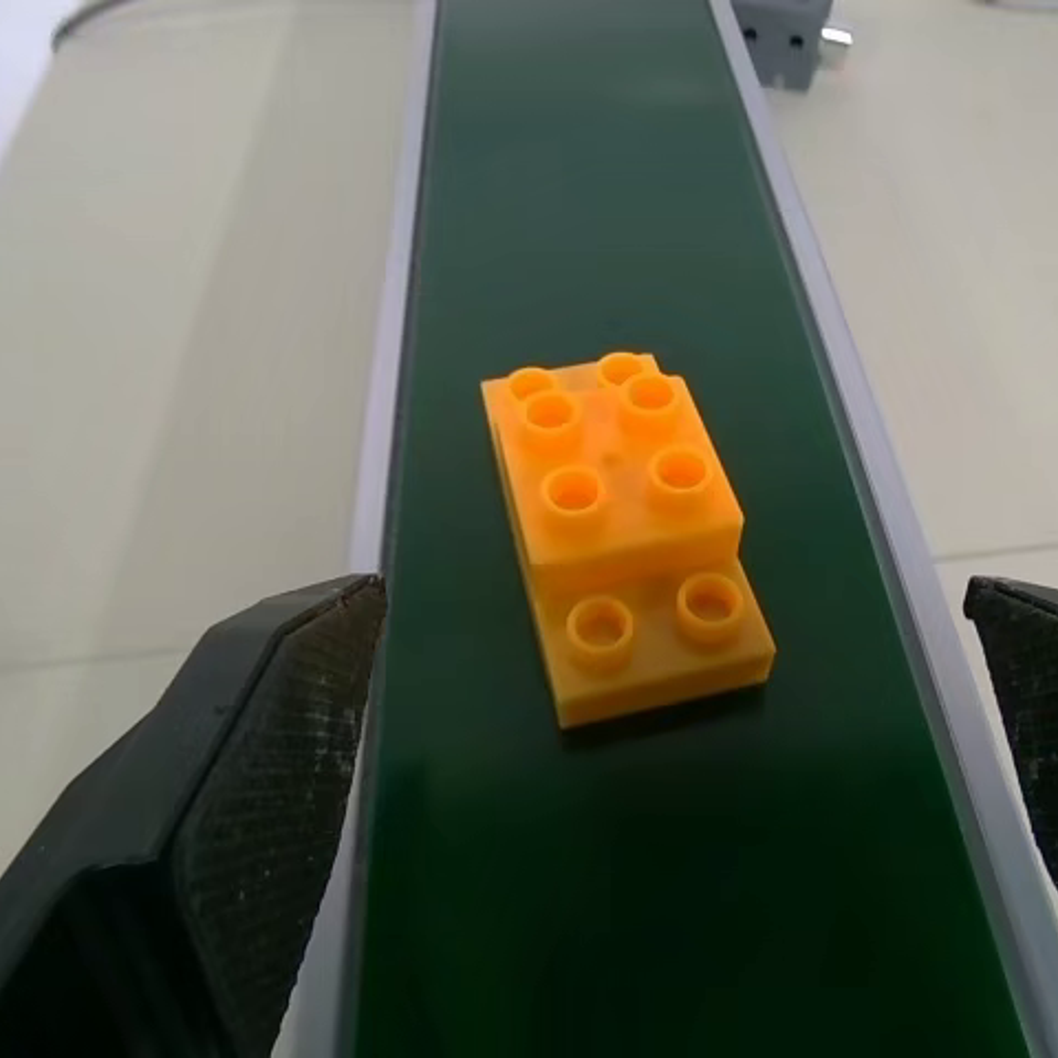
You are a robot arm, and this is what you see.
How wide must the gripper open to fit around the block at (x=620, y=532)?
About 1.1 inches across.
Can u tell how long the block at (x=620, y=532) is
I make the block at (x=620, y=532) about 2.0 inches.
